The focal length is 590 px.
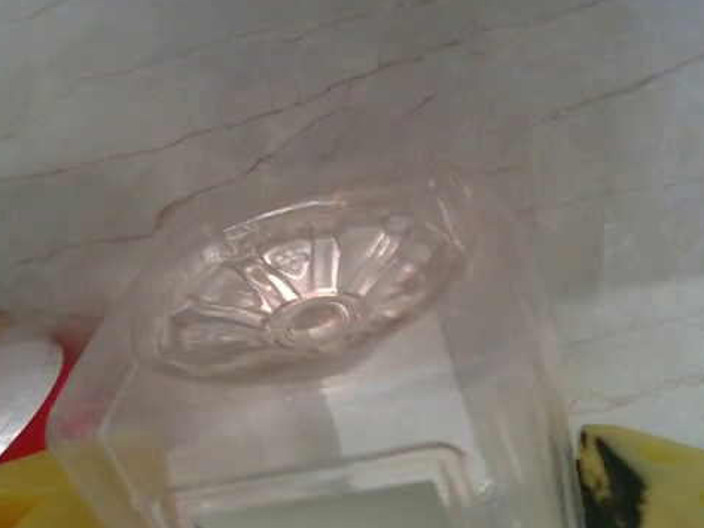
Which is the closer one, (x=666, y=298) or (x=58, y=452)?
(x=58, y=452)

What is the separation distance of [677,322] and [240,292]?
0.09 meters

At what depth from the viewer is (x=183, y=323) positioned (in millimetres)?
115

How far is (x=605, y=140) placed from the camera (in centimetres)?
9.6

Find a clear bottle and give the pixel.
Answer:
(322,308)

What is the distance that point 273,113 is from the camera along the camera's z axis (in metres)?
0.10

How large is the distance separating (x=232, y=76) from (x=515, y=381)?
7.8cm

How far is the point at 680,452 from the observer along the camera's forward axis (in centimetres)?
7.8

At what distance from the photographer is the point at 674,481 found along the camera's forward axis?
0.07 meters

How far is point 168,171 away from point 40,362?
0.167ft

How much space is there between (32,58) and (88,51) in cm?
1.0

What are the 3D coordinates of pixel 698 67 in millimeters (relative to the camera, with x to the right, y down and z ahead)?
(54, -31, 89)

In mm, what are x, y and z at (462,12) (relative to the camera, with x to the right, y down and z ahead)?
(17, -39, 88)

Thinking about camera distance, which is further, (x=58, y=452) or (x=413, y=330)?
(x=413, y=330)

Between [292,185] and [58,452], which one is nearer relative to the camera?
[58,452]

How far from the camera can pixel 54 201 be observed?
0.360 feet

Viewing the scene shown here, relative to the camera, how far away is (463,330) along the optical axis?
11.2 centimetres

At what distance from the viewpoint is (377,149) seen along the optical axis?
0.328 ft
